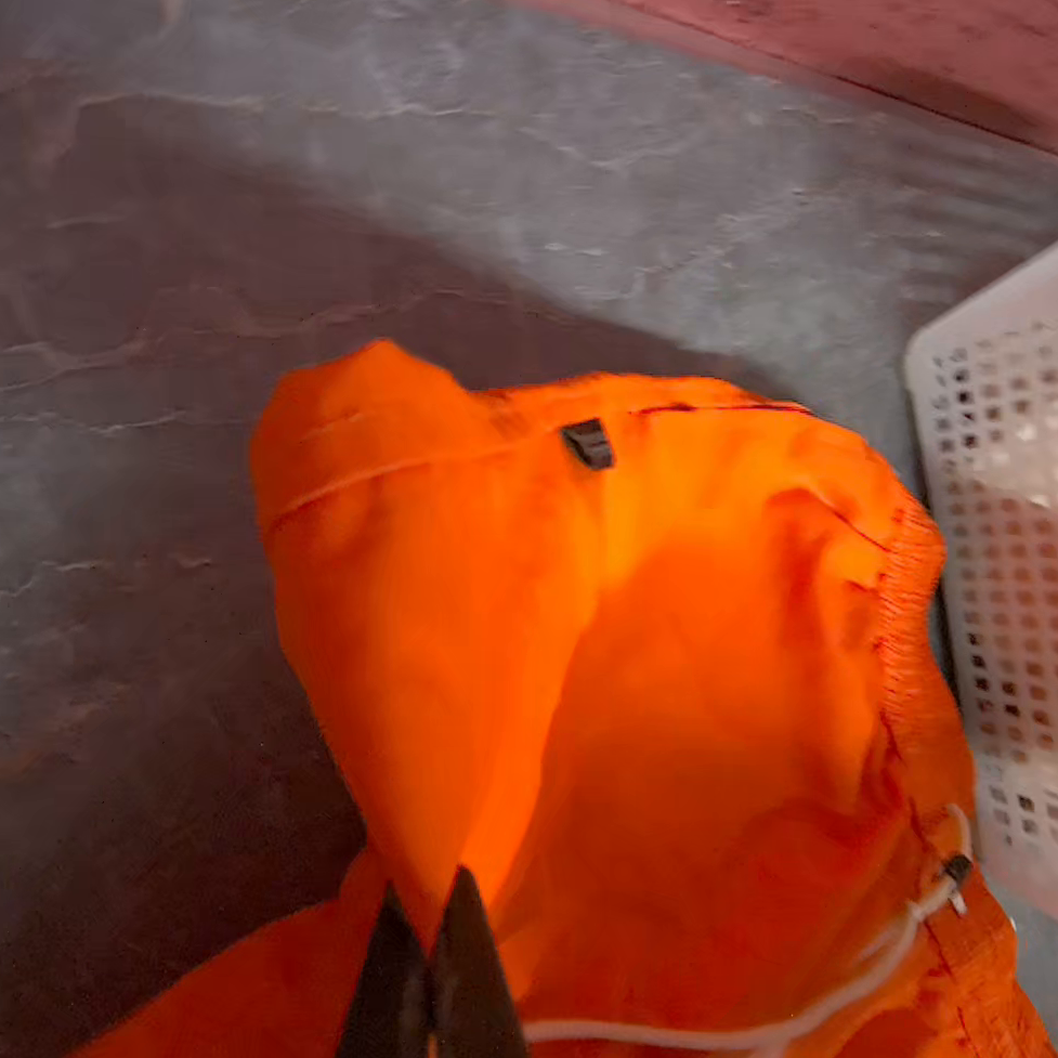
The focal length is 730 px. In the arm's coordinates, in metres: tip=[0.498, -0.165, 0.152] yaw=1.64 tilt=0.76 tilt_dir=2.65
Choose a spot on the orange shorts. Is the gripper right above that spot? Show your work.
Orange shorts: at (692, 692)
Spot straight below the gripper: (207, 749)
Offset right in the image ≈ 0.192 m
Offset up in the image ≈ 0.007 m
Image right, in the arm's axes = (cos(yaw), sin(yaw)) = (cos(1.64), sin(1.64)) = (-0.069, 0.998)
Image up, in the arm's axes = (-sin(yaw), cos(yaw)) = (-0.998, -0.069)
Move = offset right · image right + offset up · image up = 0.192 · (-0.069, 0.998) + 0.007 · (-0.998, -0.069) = (-0.020, 0.191) m
Goal = tip + move = (0.498, -0.165) + (-0.020, 0.191) = (0.478, 0.026) m
Length of the move = √((-0.020)² + 0.191²) = 0.192 m
Lined up (within 0.02 m)? 0.192 ≥ 0.02, so no
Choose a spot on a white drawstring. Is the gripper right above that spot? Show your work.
White drawstring: at (802, 1020)
Spot straight below the gripper: (207, 749)
Offset right in the image ≈ 0.221 m
Offset up in the image ≈ -0.108 m
Image right, in the arm's axes = (cos(yaw), sin(yaw)) = (cos(1.64), sin(1.64)) = (-0.069, 0.998)
Image up, in the arm's axes = (-sin(yaw), cos(yaw)) = (-0.998, -0.069)
Move = offset right · image right + offset up · image up = 0.221 · (-0.069, 0.998) + (-0.108) · (-0.998, -0.069) = (0.093, 0.228) m
Goal = tip + move = (0.498, -0.165) + (0.093, 0.228) = (0.591, 0.063) m
Length of the move = √(0.093² + 0.228²) = 0.246 m
Lined up (within 0.02 m)? 0.246 ≥ 0.02, so no
